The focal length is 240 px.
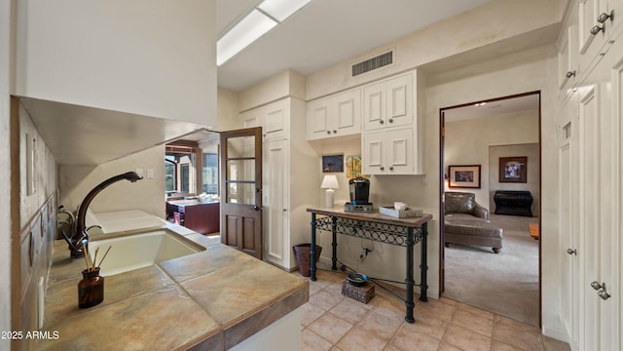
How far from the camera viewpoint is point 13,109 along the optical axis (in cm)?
36

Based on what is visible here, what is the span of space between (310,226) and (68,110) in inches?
123

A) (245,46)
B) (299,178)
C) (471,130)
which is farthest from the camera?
(471,130)

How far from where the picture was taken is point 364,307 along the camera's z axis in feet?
7.73

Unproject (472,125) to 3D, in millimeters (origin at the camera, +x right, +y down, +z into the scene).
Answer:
(4057, -1262, 5918)

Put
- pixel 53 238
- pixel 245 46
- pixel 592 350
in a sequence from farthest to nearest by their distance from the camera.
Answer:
pixel 245 46 → pixel 53 238 → pixel 592 350

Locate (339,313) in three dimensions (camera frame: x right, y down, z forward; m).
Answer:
(0.27, 1.33, 2.27)

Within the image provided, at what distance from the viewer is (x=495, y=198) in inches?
230

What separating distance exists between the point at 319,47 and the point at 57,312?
108 inches

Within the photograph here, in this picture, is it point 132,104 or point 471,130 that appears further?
point 471,130

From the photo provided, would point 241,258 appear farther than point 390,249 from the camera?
No

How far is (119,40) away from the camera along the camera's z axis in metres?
0.47

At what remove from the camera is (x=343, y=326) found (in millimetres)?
2082

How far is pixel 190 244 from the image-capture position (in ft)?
4.38

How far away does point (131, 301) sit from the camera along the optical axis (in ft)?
2.31

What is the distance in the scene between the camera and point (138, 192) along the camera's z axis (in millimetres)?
2812

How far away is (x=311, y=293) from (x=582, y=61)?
2744 millimetres

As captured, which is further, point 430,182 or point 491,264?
point 491,264

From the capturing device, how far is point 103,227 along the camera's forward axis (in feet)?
5.69

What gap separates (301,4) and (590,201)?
7.17 ft

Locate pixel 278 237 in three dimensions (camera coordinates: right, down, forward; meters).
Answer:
(-0.47, 0.88, 3.36)

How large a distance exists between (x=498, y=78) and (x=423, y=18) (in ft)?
2.96

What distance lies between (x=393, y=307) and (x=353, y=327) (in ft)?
1.75
